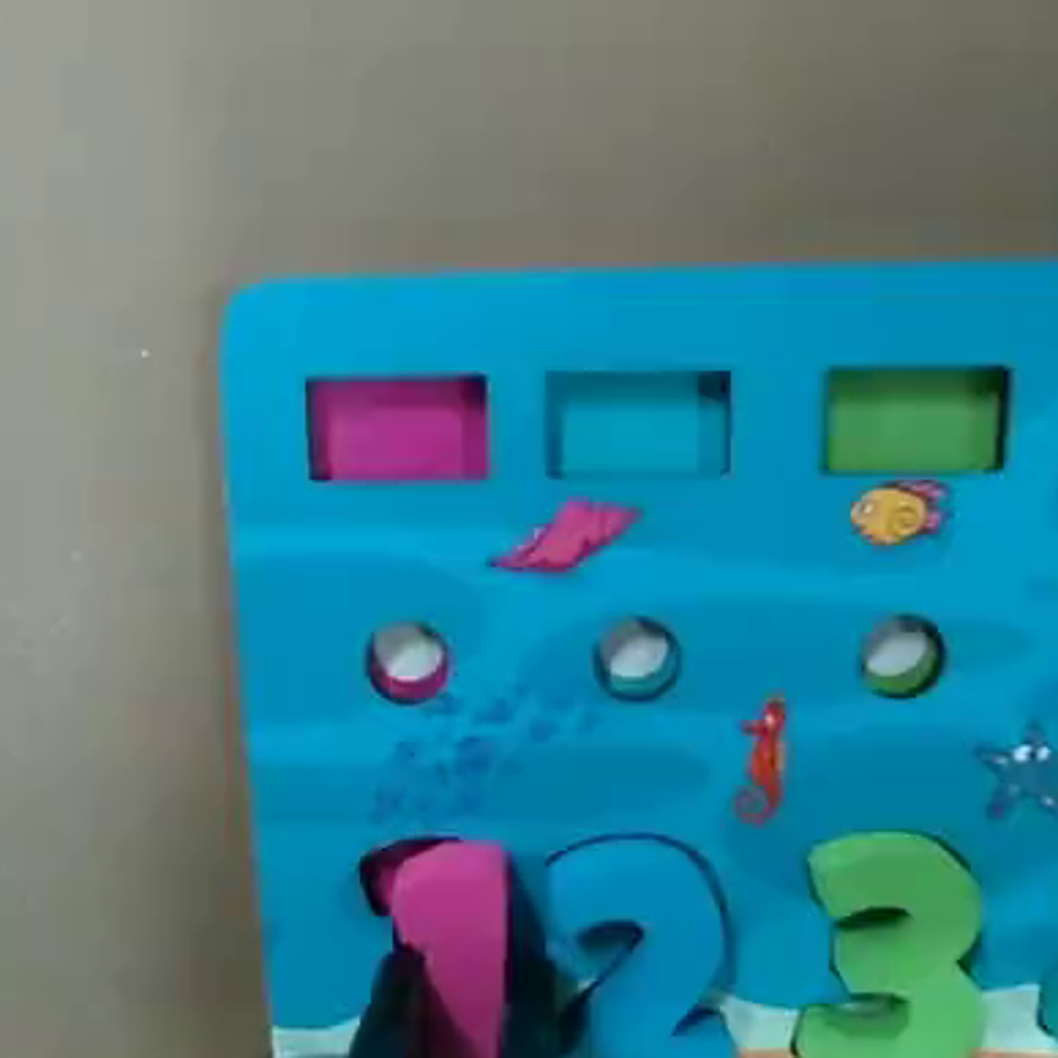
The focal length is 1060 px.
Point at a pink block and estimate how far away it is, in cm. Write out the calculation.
Location: (404, 429)
Endpoints: (312, 429), (486, 429)
Apparent span = 486 - 312 = 174 px
Actual span ≈ 2.4 cm
Depth = focal length × actual span / apparent span = 1060 × 2.4 / 174 = 14.6 cm
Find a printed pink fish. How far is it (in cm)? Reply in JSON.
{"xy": [582, 524], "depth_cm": 14.3}
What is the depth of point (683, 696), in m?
0.148
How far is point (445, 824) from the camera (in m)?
0.153
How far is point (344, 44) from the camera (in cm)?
13.8
